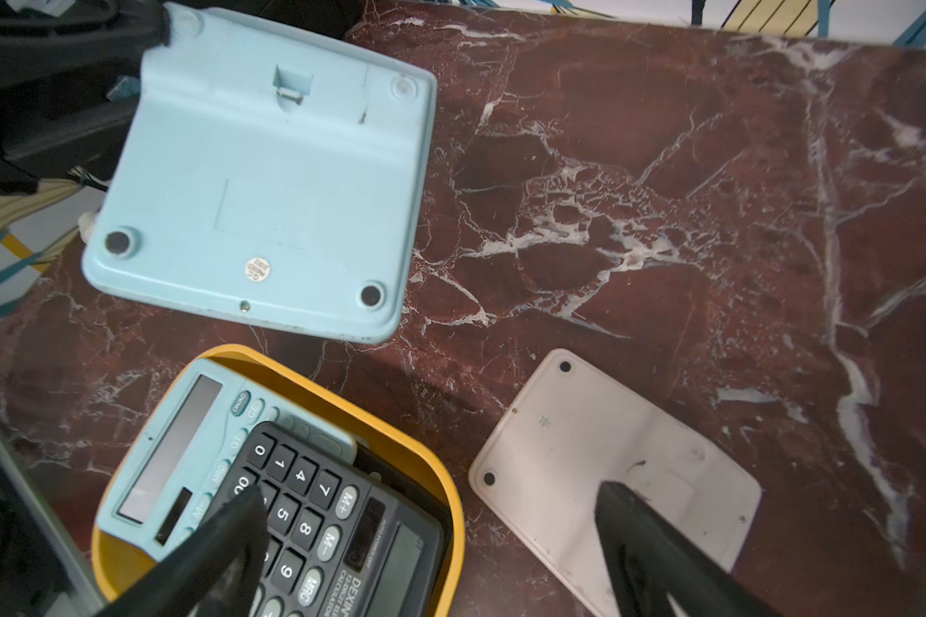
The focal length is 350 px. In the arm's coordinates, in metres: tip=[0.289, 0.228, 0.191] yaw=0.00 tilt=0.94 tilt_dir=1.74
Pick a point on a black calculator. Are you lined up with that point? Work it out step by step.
Black calculator: at (357, 547)
Where the gripper would land if lowered straight down: (485, 492)
Error right in the image ≈ -0.070 m
Error up in the image ≈ -0.027 m
Image right, in the arm's axes = (cos(yaw), sin(yaw)) = (cos(0.00), sin(0.00)) = (1.000, 0.000)
Image up, in the arm's axes = (-sin(yaw), cos(yaw)) = (0.000, 1.000)
Move = error right × image right + error up × image up = -0.070 × (1.000, 0.000) + (-0.027) × (0.000, 1.000) = (-0.070, -0.027) m
New position = tip + move = (0.289, 0.228) + (-0.070, -0.027) = (0.219, 0.201) m
Length of the move = √((-0.070)² + (-0.027)²) = 0.075 m
Lined up (within 0.02 m)? 0.075 ≥ 0.02, so no
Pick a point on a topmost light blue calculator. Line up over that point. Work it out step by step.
Topmost light blue calculator: at (258, 224)
Where the gripper would land if lowered straight down: (485, 492)
Error right in the image ≈ -0.067 m
Error up in the image ≈ 0.087 m
Image right, in the arm's axes = (cos(yaw), sin(yaw)) = (cos(0.00), sin(0.00)) = (1.000, 0.000)
Image up, in the arm's axes = (-sin(yaw), cos(yaw)) = (0.000, 1.000)
Move = error right × image right + error up × image up = -0.067 × (1.000, 0.000) + 0.087 × (0.000, 1.000) = (-0.067, 0.087) m
New position = tip + move = (0.289, 0.228) + (-0.067, 0.087) = (0.222, 0.315) m
Length of the move = √((-0.067)² + 0.087²) = 0.110 m
Already lined up (within 0.02 m)? 0.110 ≥ 0.02, so no
